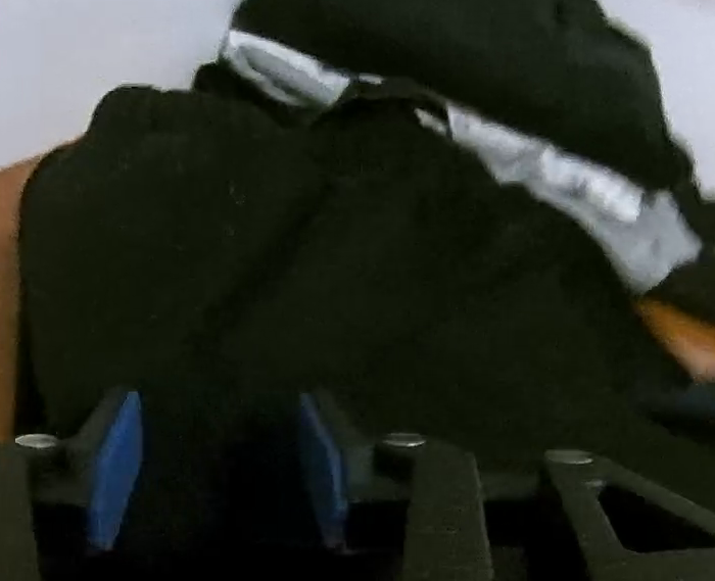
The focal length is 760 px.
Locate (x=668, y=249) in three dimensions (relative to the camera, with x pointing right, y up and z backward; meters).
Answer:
(0.203, 0.023, -0.464)

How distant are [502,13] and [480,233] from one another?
314 mm

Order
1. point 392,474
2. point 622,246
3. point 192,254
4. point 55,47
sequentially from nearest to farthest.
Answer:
point 392,474, point 192,254, point 55,47, point 622,246

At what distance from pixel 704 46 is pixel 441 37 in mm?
352

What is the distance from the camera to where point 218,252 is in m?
0.214

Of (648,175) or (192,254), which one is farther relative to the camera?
(648,175)

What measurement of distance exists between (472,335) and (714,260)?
1.221 ft

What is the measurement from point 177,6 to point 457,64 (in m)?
0.184

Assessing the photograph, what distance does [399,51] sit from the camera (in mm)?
488

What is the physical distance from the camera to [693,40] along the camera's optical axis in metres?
0.671

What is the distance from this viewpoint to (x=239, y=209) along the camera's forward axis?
22.7 cm

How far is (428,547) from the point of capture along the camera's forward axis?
77 millimetres

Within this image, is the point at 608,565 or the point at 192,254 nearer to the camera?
the point at 608,565

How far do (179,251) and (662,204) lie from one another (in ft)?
1.272

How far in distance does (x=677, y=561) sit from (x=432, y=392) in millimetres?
138

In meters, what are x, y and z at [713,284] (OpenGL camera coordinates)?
(0.246, 0.000, -0.482)

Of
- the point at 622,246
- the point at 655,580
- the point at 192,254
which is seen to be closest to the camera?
the point at 655,580

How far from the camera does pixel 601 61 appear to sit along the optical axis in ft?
1.622

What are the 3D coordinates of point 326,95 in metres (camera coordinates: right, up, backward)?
(-0.019, 0.126, -0.485)

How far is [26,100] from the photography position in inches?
13.46

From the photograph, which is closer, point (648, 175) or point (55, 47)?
point (55, 47)

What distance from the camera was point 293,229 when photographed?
0.235 m

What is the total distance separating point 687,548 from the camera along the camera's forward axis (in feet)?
0.242
